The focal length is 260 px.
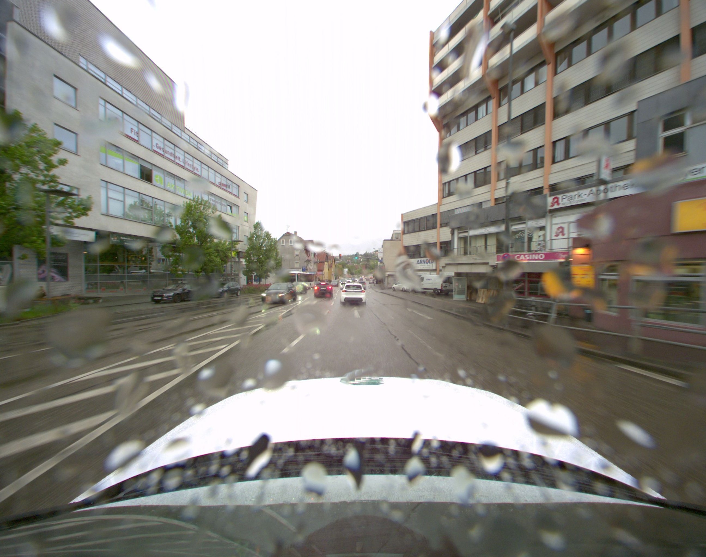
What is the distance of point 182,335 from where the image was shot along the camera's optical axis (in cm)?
743

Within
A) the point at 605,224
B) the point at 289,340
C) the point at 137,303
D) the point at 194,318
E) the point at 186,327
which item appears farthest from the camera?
the point at 137,303

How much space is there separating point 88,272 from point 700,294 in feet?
118

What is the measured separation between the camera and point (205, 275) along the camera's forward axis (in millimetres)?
33720

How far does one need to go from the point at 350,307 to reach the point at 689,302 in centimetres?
1305

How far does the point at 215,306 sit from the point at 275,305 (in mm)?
10934

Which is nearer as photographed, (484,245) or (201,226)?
(484,245)

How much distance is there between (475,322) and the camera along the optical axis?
1031 cm

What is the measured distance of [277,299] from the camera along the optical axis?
18.5 metres

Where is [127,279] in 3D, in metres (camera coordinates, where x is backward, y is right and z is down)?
(-27.24, -23.71, 0.30)

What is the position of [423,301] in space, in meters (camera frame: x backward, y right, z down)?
(-19.87, 4.97, 1.83)

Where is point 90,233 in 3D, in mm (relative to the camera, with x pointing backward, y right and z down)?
(-22130, -22445, -3623)

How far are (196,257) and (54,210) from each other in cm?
1569

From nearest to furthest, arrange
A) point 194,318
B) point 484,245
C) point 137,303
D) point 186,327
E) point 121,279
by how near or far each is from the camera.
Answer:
point 186,327, point 194,318, point 137,303, point 484,245, point 121,279

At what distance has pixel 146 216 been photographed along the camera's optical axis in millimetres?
27702

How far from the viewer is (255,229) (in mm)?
46767

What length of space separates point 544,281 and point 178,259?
33948 millimetres

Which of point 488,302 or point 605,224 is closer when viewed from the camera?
point 605,224

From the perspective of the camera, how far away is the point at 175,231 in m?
28.0

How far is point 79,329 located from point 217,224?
2461 centimetres

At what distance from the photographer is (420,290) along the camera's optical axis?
106 ft

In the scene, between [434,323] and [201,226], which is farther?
[201,226]

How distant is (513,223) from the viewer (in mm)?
20027
